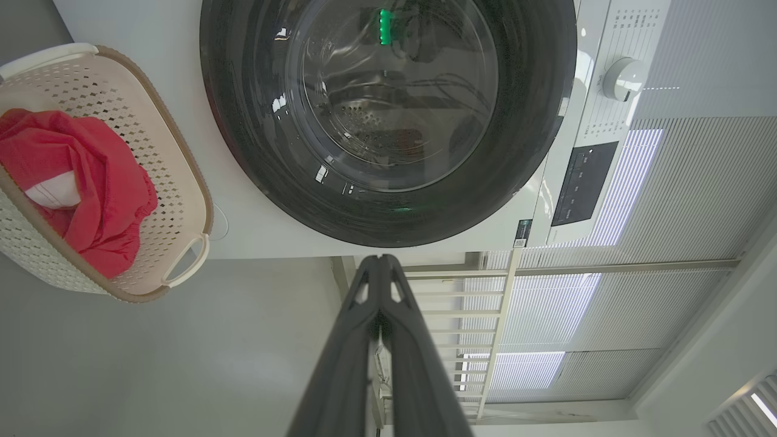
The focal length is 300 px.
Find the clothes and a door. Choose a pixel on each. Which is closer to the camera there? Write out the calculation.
Clothes: at (90, 170), depth ≈ 33.9 cm
Door: at (255, 152), depth ≈ 45.1 cm
Compare the depths: 33.9 < 45.1
Closer: clothes
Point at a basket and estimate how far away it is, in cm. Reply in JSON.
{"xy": [182, 181], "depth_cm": 49.9}
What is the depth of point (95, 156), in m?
0.346
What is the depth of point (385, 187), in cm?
51.7
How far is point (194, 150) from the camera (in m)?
0.494
